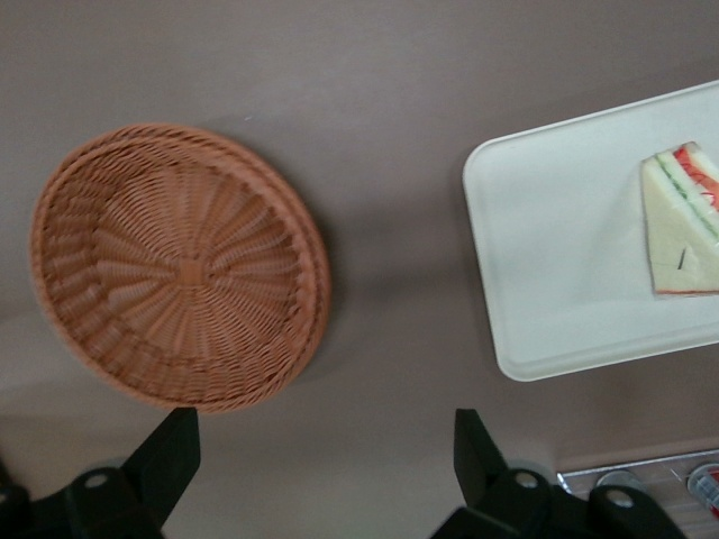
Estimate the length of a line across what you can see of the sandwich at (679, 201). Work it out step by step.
Actual size ≈ 13.8 cm
Endpoints: (679, 147), (679, 293)
Size in pixels = 293 - 147 = 146 px
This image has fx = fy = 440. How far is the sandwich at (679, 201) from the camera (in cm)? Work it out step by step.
Depth = focal length × actual size / size in pixels = 440 × 13.8 / 146 = 41.6 cm
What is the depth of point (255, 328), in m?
0.472
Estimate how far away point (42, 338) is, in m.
0.503
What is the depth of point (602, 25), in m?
0.382
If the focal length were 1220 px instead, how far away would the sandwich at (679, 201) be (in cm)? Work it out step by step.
Depth = focal length × actual size / size in pixels = 1220 × 13.8 / 146 = 115.3 cm
